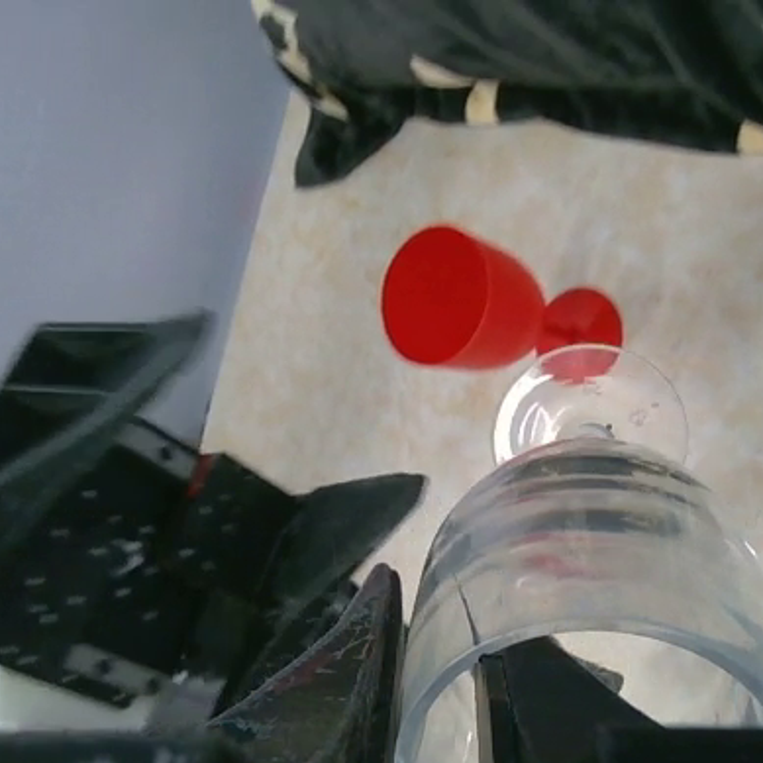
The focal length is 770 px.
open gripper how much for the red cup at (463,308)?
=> About 9.7 cm.
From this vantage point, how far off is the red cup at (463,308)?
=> About 43.2 cm.
